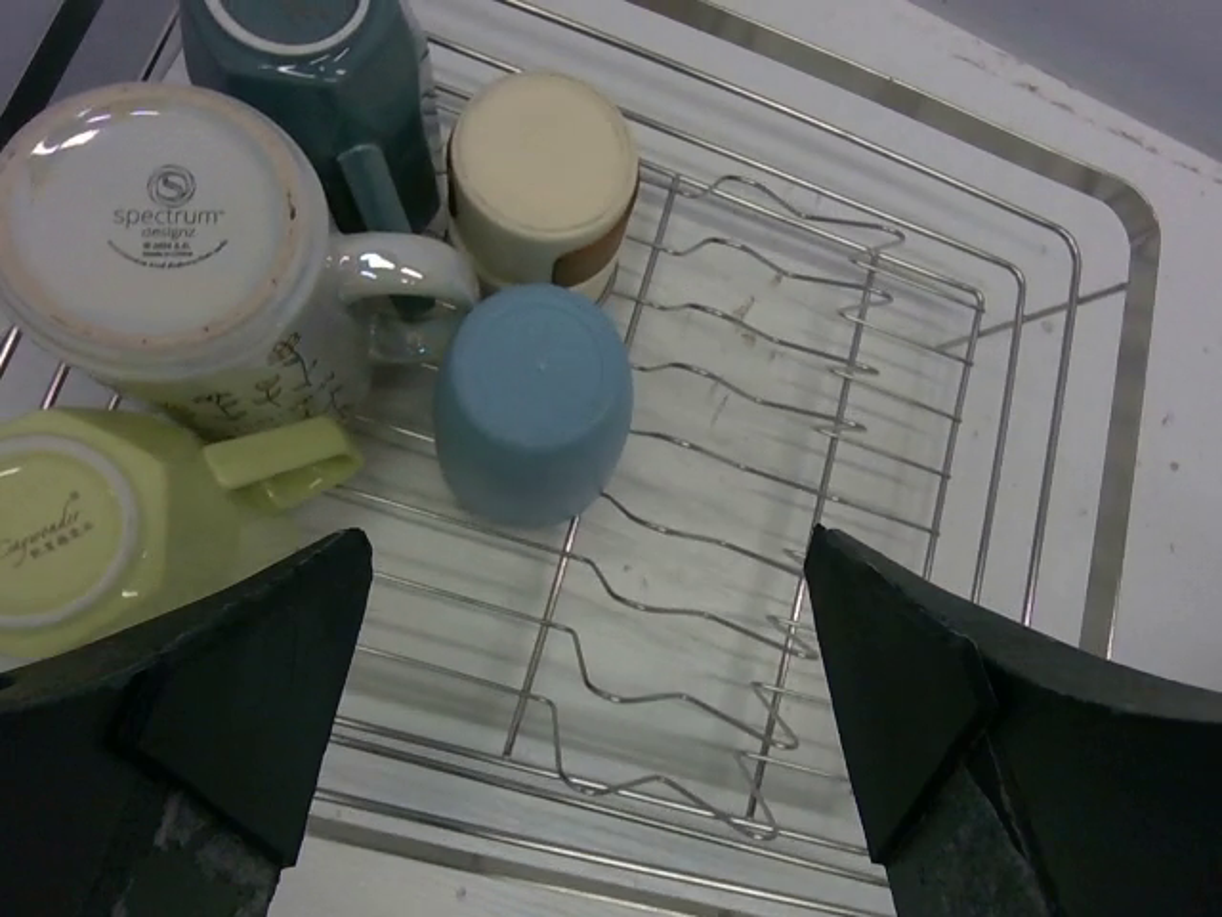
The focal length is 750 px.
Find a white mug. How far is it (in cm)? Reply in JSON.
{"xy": [163, 239], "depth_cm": 19.4}
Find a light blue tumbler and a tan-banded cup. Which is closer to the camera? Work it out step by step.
Light blue tumbler: pixel (531, 404), depth ≈ 21.5 cm
Tan-banded cup: pixel (543, 172), depth ≈ 25.2 cm
Comparison: 21.5 < 25.2
Closer: light blue tumbler
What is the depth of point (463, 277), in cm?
24.3
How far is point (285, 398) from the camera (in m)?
0.238
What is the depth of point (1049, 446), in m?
0.385
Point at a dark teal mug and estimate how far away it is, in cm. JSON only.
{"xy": [316, 67], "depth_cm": 21.9}
